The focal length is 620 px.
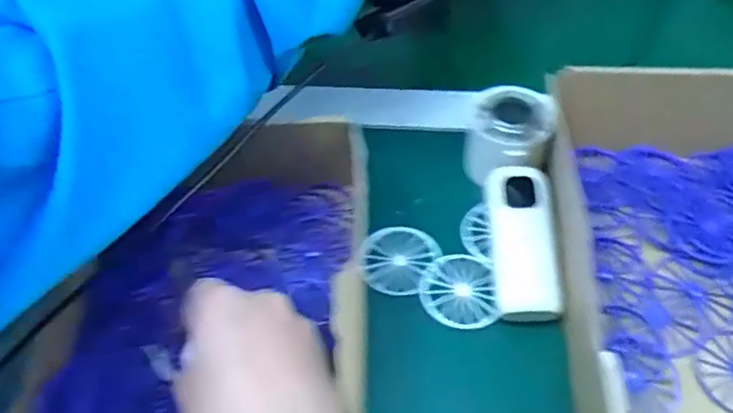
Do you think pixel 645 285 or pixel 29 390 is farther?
pixel 645 285

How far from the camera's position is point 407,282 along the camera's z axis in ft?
1.31

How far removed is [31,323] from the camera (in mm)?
318

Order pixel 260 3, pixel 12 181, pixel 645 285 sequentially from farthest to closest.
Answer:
pixel 645 285 → pixel 260 3 → pixel 12 181

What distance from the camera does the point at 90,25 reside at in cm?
28.0

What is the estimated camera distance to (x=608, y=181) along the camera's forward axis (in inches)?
16.81

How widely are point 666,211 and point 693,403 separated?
204 mm

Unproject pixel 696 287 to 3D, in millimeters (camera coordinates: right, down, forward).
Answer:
(202, 50, 380)

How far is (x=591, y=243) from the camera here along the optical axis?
1.302 feet

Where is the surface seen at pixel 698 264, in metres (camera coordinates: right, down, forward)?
(0.207, 0.036, 0.389)

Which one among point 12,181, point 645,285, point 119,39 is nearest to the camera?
point 12,181

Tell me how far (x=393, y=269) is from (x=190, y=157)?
0.487 ft

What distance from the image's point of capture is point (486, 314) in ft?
1.26

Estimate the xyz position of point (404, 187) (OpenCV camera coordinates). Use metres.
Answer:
(0.027, -0.013, 0.444)

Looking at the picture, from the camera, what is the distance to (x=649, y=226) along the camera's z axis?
0.41 meters

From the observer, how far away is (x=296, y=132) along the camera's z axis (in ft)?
1.28

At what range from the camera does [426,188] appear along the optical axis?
0.44 m

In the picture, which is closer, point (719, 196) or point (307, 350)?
point (307, 350)

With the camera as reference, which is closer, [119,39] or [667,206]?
[119,39]

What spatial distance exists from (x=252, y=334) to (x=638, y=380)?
219 millimetres

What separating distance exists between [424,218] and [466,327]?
0.277ft

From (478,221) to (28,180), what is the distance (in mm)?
273

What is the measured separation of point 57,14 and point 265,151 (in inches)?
6.14
